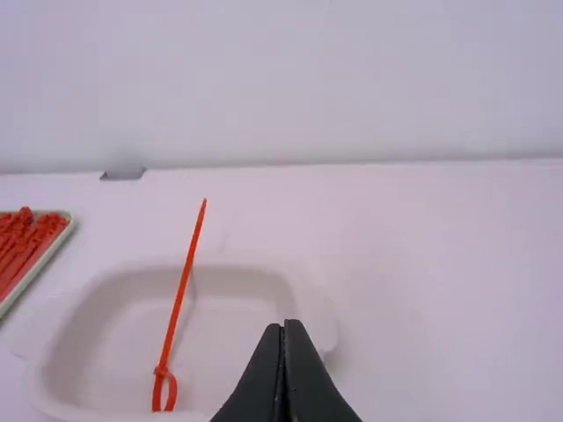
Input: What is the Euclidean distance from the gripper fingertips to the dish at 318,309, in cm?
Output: 19.5 cm
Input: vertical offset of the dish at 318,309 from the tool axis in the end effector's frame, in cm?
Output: 12.0 cm down
